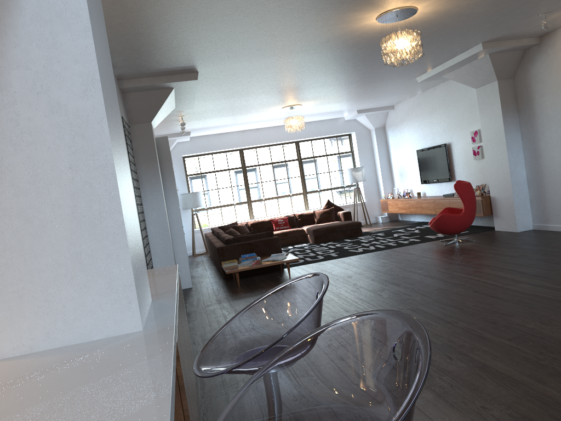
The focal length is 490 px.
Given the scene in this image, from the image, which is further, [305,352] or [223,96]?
[223,96]

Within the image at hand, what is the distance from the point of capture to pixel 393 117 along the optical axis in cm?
1256

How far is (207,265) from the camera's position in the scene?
33.1ft

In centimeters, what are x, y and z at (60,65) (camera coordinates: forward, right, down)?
(183, -83, -54)

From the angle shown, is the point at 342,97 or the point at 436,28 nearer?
the point at 436,28

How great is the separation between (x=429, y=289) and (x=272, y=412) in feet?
14.7

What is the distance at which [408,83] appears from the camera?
9.60m

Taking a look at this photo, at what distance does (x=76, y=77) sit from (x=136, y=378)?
115 centimetres

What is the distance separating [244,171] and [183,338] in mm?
10600

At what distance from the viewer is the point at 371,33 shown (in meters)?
5.81

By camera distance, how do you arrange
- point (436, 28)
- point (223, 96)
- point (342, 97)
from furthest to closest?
point (342, 97), point (223, 96), point (436, 28)

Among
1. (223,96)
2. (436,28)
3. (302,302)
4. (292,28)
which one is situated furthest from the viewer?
(223,96)

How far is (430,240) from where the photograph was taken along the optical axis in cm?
868

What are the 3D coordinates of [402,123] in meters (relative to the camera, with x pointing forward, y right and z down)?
(12.12, 3.06, -2.17)

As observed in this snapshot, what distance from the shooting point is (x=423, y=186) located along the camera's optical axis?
1160 centimetres

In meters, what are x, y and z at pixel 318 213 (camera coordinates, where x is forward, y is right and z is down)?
(11.89, 0.92, 0.07)

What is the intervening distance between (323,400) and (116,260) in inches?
41.6

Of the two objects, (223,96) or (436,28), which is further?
(223,96)

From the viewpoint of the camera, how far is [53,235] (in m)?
1.83

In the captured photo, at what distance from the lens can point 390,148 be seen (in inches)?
514

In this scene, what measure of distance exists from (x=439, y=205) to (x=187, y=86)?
6001mm

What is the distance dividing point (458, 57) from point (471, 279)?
4052mm

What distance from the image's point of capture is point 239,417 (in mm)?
1113
